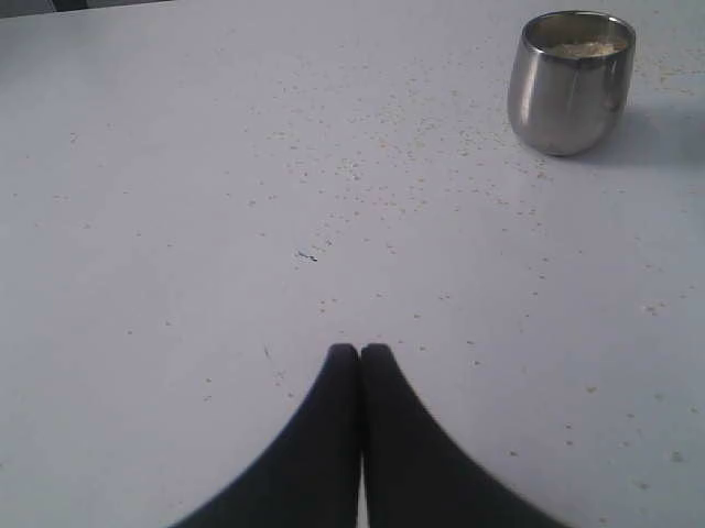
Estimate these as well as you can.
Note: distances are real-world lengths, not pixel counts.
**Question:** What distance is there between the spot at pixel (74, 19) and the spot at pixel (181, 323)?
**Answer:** Approximately 51.5 cm.

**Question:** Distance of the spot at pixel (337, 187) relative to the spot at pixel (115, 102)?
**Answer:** Approximately 24.4 cm.

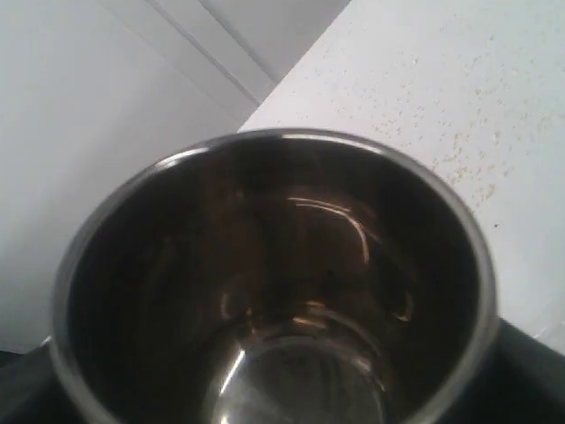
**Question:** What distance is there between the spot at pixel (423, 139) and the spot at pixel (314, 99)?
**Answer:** Approximately 13.9 cm.

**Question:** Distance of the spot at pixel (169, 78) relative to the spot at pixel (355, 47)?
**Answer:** Approximately 47.3 cm.

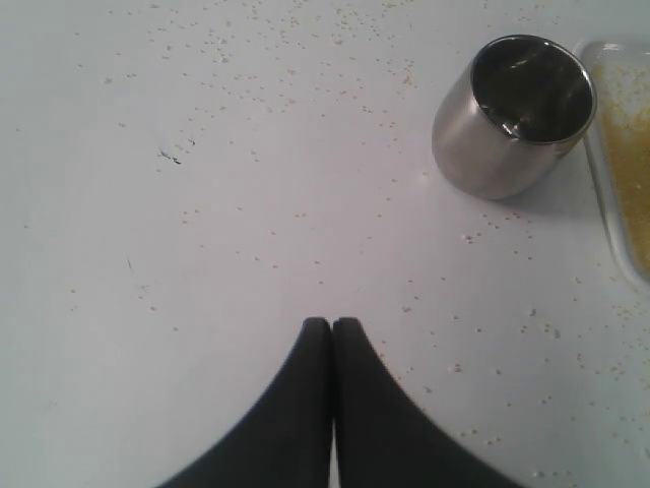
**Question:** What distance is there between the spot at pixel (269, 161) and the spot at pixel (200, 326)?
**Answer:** Approximately 10.6 cm.

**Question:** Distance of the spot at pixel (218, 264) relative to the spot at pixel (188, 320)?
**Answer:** Approximately 3.4 cm.

